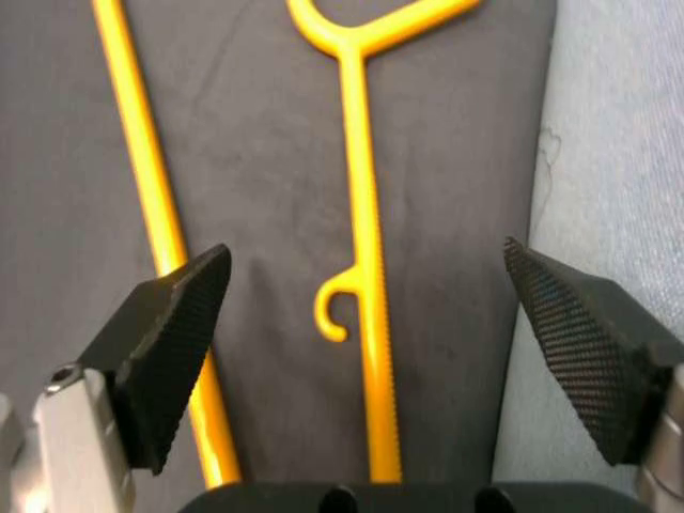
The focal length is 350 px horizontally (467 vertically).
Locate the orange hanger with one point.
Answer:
[361,193]

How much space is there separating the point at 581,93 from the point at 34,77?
24.9 centimetres

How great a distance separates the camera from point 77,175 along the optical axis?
0.159m

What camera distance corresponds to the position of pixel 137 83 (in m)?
0.161

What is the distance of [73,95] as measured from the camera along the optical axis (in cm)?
16.5

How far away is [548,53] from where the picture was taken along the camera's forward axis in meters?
0.185

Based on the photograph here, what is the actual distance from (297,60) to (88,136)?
0.103 meters

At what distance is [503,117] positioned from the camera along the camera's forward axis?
0.177 metres

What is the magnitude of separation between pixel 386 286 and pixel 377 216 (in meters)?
0.024

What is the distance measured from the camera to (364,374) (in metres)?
0.146

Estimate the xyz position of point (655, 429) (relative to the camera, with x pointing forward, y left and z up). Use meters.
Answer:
(0.067, -0.062, -0.025)

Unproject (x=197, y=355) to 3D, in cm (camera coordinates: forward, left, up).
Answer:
(9.8, 4.0, -2.1)

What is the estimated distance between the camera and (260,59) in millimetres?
171

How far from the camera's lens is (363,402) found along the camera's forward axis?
0.149 metres

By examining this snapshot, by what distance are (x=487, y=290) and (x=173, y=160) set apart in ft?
0.502
